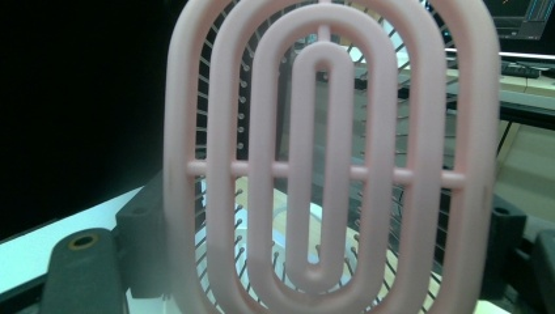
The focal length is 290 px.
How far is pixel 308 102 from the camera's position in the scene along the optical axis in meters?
0.07

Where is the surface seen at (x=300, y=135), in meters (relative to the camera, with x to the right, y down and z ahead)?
(0.005, -0.005, 0.065)

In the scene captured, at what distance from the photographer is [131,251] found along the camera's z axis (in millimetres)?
68

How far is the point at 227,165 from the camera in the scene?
6.7 cm

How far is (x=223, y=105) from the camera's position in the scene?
0.07 m

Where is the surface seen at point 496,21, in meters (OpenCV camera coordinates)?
(0.973, -0.599, 1.252)

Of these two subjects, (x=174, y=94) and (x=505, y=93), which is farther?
(x=505, y=93)

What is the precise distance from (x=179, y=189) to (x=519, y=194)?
4.825 ft

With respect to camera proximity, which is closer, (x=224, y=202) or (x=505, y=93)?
(x=224, y=202)

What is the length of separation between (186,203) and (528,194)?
146.4 cm

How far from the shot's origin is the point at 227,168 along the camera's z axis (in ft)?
0.22

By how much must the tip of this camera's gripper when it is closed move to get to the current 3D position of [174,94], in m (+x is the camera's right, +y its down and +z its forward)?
(-0.034, -0.022, -0.042)

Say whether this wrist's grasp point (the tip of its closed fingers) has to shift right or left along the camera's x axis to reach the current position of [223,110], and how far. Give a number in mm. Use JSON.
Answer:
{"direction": "left", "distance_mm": 21}

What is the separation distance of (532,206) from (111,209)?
145.1cm

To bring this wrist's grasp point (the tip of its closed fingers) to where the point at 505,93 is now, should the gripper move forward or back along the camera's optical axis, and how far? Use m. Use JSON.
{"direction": "forward", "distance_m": 0.875}

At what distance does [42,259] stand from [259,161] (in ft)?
1.42

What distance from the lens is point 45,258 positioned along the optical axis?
14.09 inches

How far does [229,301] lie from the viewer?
69mm

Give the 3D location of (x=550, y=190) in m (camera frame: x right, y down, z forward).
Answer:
(1.029, 0.128, 1.066)

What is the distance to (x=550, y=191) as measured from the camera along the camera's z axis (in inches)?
42.00

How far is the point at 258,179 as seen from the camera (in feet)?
0.21

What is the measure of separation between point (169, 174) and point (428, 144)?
61 millimetres

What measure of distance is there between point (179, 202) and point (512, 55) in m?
1.66

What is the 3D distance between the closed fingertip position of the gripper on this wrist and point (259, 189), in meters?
0.05

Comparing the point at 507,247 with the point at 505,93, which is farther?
the point at 505,93
